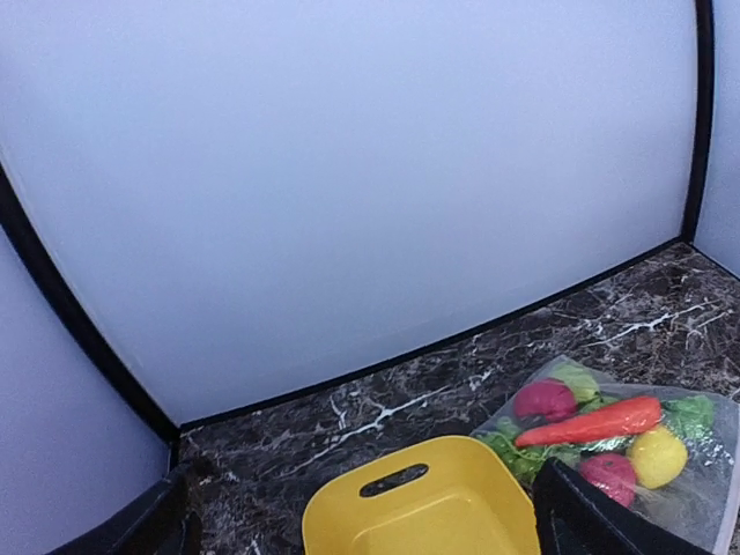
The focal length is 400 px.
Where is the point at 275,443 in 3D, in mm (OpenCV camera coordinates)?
(-129, 251, 563)

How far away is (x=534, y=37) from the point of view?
448 mm

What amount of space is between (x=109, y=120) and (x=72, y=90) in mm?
66

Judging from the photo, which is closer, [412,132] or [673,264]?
[412,132]

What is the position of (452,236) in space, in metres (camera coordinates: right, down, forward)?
(0.138, -0.064, 0.582)

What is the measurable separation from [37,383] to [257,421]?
34.9cm

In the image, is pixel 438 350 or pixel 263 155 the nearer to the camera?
pixel 263 155

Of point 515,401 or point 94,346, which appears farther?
point 94,346

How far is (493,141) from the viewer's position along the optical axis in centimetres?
51.8

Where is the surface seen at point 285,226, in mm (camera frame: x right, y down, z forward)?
(-99, -70, 514)

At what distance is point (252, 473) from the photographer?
524mm

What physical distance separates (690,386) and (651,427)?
0.649 feet

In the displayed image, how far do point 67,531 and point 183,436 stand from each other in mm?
299

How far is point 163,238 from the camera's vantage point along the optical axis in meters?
0.480

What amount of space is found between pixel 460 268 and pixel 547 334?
0.613 ft

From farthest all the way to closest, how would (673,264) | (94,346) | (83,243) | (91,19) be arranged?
(673,264)
(94,346)
(83,243)
(91,19)

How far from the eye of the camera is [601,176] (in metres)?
0.591

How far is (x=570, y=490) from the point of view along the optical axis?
73 mm

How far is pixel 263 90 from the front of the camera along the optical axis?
0.420m

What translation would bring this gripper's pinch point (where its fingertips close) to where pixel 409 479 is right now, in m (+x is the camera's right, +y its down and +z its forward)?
(0.062, 0.205, 0.375)

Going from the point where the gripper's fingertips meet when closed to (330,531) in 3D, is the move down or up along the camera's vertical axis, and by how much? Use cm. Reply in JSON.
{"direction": "down", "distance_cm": 22.0}

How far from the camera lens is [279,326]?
0.592 m

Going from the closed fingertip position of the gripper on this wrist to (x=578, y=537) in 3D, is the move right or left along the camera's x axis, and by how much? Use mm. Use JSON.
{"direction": "right", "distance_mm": 48}

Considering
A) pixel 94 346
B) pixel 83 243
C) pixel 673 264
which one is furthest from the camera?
pixel 673 264

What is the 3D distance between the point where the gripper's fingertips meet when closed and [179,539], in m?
0.051

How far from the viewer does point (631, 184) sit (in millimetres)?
615

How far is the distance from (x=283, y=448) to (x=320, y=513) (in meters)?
0.205
